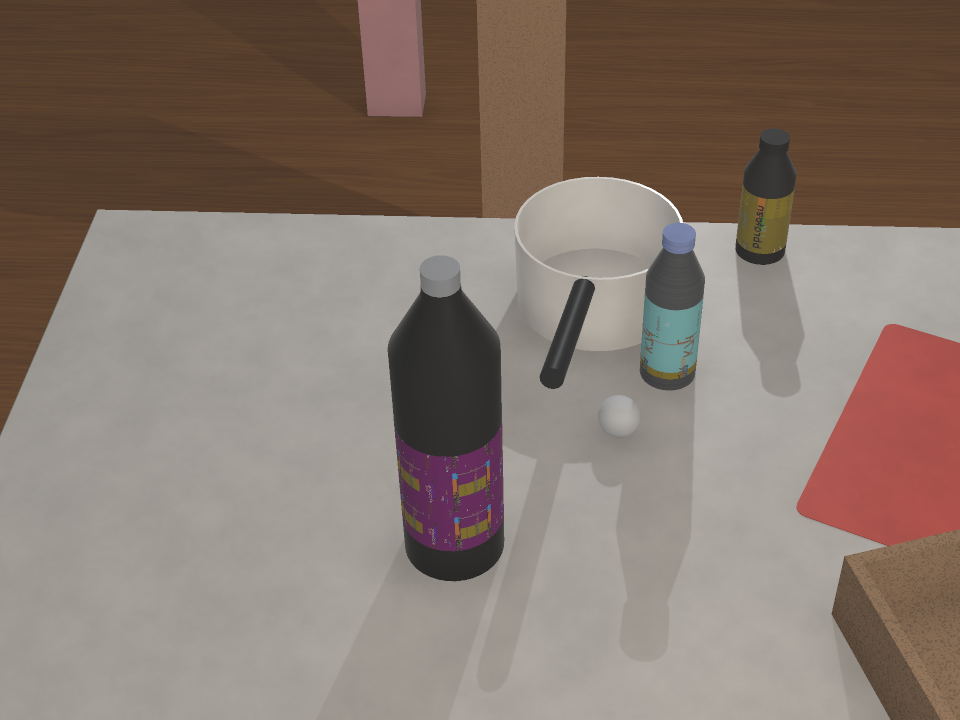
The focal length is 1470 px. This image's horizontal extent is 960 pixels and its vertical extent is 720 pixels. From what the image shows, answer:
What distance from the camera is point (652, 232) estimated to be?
154.6 cm

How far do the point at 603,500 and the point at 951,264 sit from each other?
512 millimetres

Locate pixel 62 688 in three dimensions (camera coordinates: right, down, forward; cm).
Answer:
(-33.9, 26.7, 119.3)

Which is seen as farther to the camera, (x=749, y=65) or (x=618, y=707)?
(x=749, y=65)

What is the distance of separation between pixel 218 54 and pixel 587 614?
244.7 cm

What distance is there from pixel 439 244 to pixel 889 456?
53.9 cm

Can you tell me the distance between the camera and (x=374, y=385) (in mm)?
1449

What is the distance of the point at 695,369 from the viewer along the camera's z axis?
1440mm

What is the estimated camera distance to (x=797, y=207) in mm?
2909

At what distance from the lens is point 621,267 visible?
1569 millimetres

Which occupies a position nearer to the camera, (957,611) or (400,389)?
(400,389)

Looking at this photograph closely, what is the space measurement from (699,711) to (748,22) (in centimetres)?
256.1

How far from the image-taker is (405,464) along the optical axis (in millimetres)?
1192

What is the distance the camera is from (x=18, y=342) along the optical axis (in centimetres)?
266.5

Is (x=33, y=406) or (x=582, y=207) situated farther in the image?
(x=582, y=207)

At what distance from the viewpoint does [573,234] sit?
1.579 m

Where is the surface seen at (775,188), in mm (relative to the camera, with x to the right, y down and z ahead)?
(303, -176, 1506)

